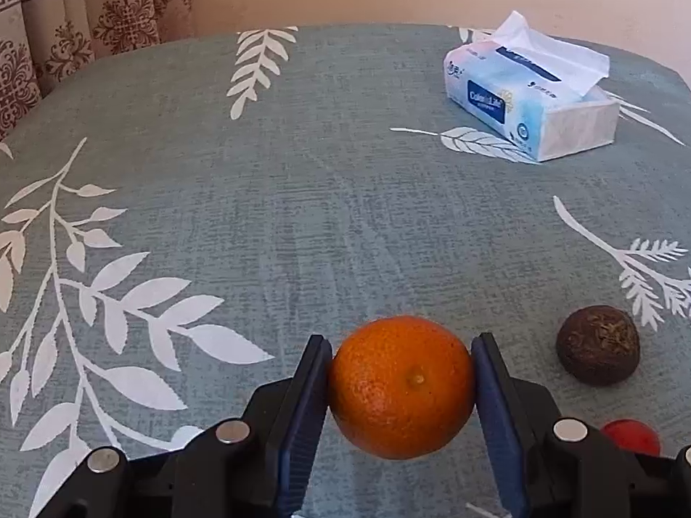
Which is the smaller object in reality, the tissue box @ (492, 82) or the orange @ (399, 376)?

the orange

To be at the dark brown fruit @ (597, 344), must the tissue box @ (492, 82) go farther from the camera or closer to it?

closer

In this photo, with respect to the dark brown fruit @ (597, 344), does the orange @ (399, 376) appear left or right?

left

